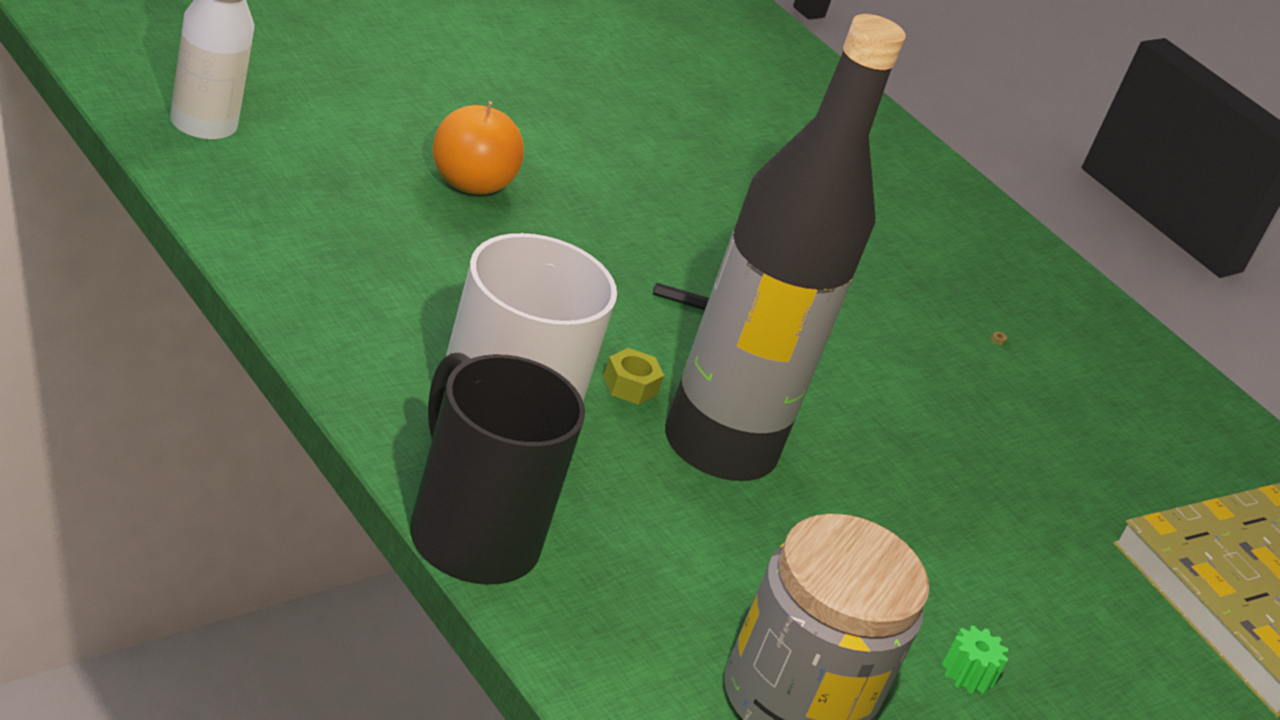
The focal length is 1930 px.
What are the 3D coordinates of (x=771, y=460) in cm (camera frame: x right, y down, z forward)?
(8.2, 6.3, 120.4)

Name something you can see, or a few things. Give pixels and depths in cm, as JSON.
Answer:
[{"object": "nut", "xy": [633, 376], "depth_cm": 122.8}, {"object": "gear", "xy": [975, 659], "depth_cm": 109.3}]

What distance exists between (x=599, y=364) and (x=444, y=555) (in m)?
0.24

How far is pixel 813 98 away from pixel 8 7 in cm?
65.1

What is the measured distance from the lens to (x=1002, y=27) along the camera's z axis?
3826 millimetres

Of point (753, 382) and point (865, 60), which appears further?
point (753, 382)

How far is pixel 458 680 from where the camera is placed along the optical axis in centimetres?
207.0

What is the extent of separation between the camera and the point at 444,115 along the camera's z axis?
1.45 meters

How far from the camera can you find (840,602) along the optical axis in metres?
0.97

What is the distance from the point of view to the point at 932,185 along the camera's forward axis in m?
1.57

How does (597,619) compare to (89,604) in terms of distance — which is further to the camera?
(89,604)

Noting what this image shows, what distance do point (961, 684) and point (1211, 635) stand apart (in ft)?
0.64

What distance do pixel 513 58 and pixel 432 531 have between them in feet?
1.96

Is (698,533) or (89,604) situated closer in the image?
(698,533)

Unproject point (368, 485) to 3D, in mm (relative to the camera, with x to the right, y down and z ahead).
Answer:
(-156, 72, 1108)

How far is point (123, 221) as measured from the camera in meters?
1.63

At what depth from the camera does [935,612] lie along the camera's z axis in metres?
1.15

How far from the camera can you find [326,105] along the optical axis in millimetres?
1421
